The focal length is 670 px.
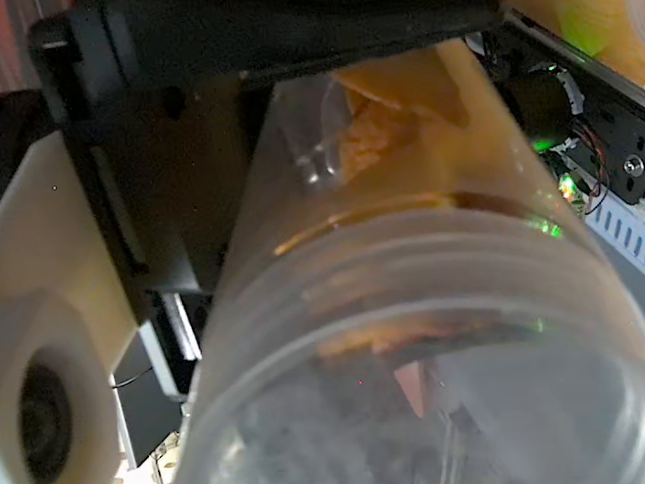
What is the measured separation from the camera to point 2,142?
18.6 cm

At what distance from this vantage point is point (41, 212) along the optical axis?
14.1cm

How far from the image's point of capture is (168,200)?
0.509ft

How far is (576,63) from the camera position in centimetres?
50.4

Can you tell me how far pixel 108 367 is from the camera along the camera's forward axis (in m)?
0.151

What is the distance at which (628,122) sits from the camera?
465 mm

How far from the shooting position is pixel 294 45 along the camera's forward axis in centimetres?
13.5

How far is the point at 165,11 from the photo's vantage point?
0.438 ft
